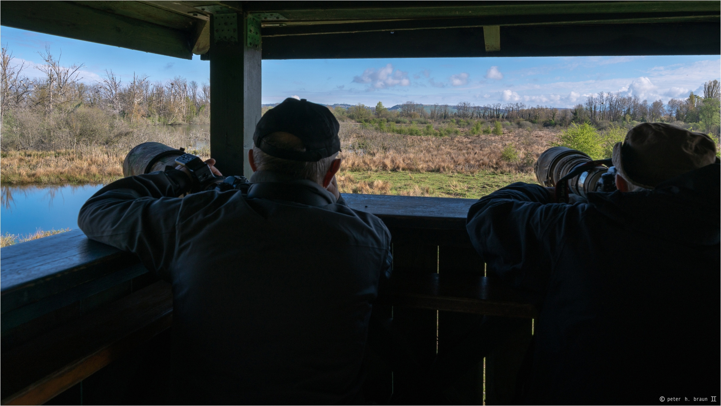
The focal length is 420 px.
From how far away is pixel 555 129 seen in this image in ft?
26.3

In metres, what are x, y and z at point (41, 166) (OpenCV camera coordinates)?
(-3.23, -0.37, 4.22)

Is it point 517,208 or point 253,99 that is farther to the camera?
point 253,99

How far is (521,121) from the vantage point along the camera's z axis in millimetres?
6723

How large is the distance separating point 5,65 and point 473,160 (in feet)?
30.5

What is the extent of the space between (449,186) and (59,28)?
8.98 meters

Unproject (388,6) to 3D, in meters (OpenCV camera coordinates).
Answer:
(0.11, -0.75, 1.59)

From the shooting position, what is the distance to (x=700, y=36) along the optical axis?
66.8 inches

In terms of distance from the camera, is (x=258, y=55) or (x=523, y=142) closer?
(x=258, y=55)

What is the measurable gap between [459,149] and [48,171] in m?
8.77

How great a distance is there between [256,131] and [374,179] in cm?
896

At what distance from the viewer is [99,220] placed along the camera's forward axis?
1.02 meters

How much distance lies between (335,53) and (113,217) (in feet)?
4.72

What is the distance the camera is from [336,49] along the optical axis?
210 centimetres

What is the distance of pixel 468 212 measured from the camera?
4.00 feet

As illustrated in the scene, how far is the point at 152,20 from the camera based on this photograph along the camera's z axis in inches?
76.9

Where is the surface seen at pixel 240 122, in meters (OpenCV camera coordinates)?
(-0.52, -0.35, 1.79)

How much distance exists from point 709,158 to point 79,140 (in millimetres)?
4787

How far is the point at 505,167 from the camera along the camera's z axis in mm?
9852

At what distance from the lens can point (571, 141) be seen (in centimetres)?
657

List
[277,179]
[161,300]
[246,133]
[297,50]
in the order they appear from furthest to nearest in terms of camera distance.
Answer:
[297,50] → [246,133] → [161,300] → [277,179]

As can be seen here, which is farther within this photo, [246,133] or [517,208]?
[246,133]

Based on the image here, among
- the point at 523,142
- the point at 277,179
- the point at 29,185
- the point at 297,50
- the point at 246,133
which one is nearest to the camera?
the point at 277,179
